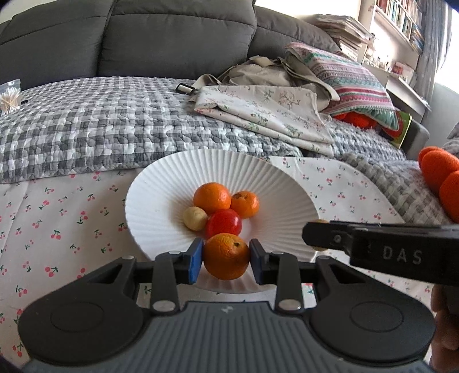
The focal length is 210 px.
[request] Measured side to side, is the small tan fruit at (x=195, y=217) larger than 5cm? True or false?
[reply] false
